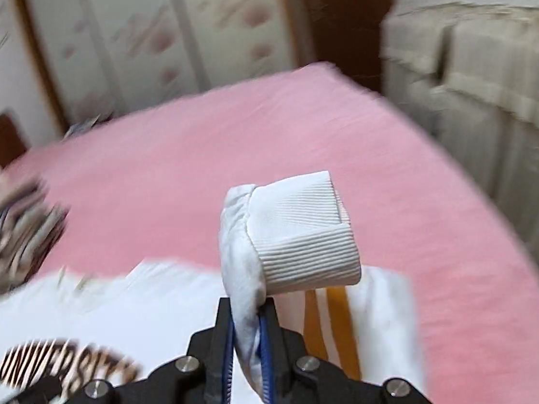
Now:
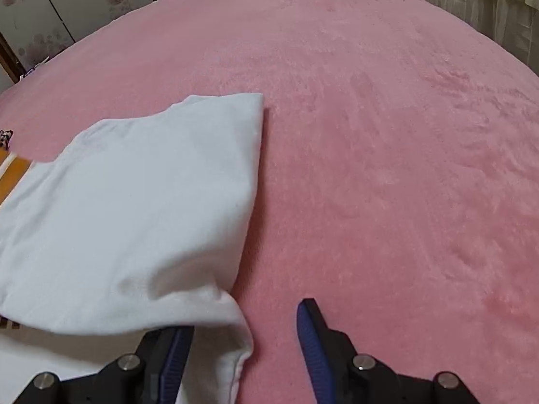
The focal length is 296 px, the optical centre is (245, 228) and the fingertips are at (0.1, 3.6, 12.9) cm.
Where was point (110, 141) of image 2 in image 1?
[179, 287]
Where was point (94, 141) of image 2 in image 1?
[161, 281]
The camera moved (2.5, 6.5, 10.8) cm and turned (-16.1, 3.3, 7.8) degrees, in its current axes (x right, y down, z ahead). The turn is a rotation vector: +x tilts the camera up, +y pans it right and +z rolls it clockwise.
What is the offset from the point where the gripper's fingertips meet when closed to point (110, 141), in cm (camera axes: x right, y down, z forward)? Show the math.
In image 1: (179, 287)
Lens distortion: too large to triangulate
Depth by eye ≈ 24.3 cm
Right of the camera ≈ -12.4 cm
Down from the camera ≈ -8.0 cm
From the fingertips = (right, down, depth) − fingertips = (-12.4, -8.0, 24.3) − (0.1, 3.6, 12.9) = (-12.5, -11.6, 11.4) cm
Would the fingertips close on that exact spot? no
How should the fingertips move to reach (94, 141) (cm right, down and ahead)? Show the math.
In image 1: (161, 281)
Lens distortion: too large to triangulate
Depth by eye ≈ 25.2 cm
Right of the camera ≈ -14.6 cm
Down from the camera ≈ -8.4 cm
From the fingertips = (right, down, depth) − fingertips = (-14.6, -8.4, 25.2) − (0.1, 3.6, 12.9) = (-14.7, -12.0, 12.3) cm
Would the fingertips close on that exact spot? no
